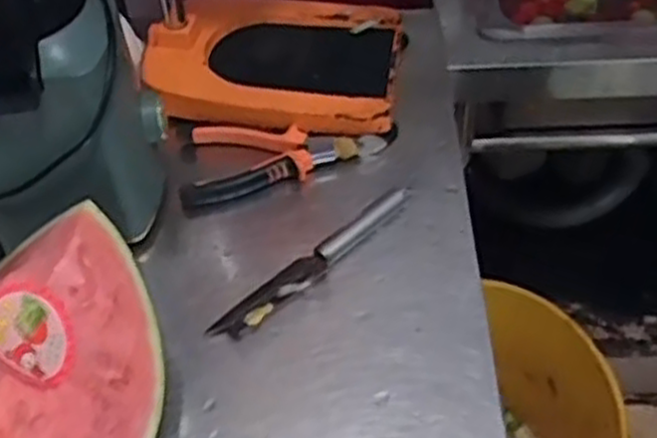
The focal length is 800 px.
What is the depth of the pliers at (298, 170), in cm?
73.2
